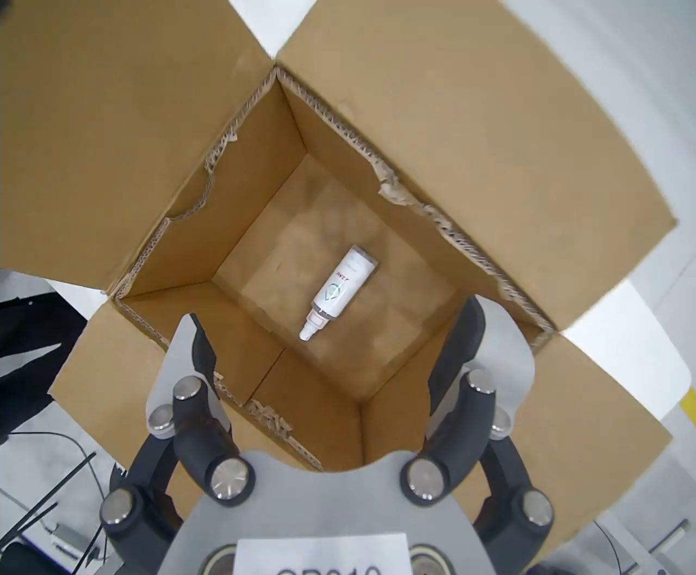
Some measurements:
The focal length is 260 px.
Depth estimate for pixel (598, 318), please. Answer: 35.7 cm
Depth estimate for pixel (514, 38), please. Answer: 16.3 cm
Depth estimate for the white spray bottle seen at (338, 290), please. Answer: 32.5 cm
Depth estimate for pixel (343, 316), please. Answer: 36.7 cm
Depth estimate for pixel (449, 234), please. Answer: 20.5 cm
